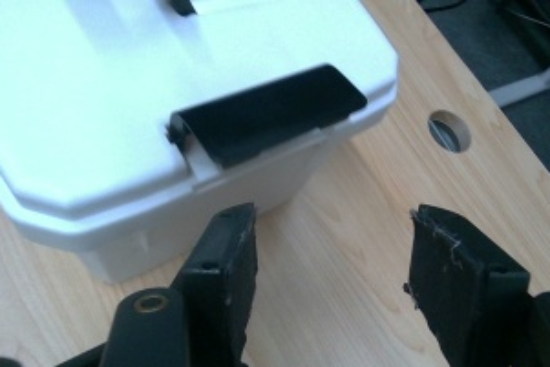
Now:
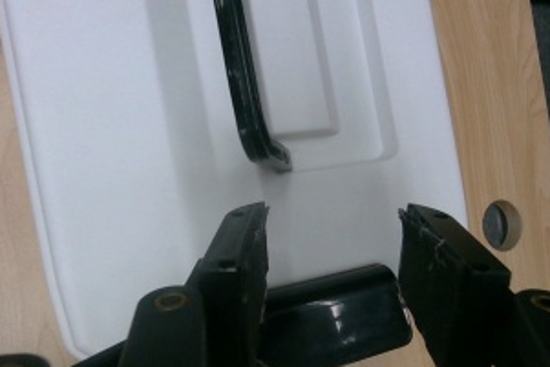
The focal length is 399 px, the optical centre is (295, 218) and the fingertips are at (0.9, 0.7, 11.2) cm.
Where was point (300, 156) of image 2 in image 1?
[201, 3]
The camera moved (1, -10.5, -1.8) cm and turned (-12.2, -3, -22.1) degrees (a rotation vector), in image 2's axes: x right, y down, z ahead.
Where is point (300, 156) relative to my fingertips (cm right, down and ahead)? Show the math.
Same point in image 1: (201, 3)
Lens distortion: small
Without the rotation = (201, 3) rotated by (12.2, 3, 22.1) degrees = (328, -139)
Disparity in y = -139 − 156 = -295 px
Pixels from centre = -139 − 218 = -357 px
Depth = (focal length × move down − pixels from centre × move ahead) ÷ disparity = (399 × (-10.5) − (-357) × (-1.8)) ÷ (-295) = (-4189.5 − 642.6) ÷ (-295) = -4832.1 ÷ (-295) = 16.4 cm
Right of the camera = (x − centre x) × depth ÷ focal length = (300 − 295) × 16.4 ÷ 399 = 0.2 cm
Down from the camera = (y − centre y) × depth ÷ focal length = (156 − 218) × 16.4 ÷ 399 = -2.5 cm
From the fingertips = (right, down, depth) − fingertips = (0.2, -2.5, 16.4) − (0.9, 0.7, 11.2) = (-0.7, -3.2, 5.2) cm
Between the fingers? no
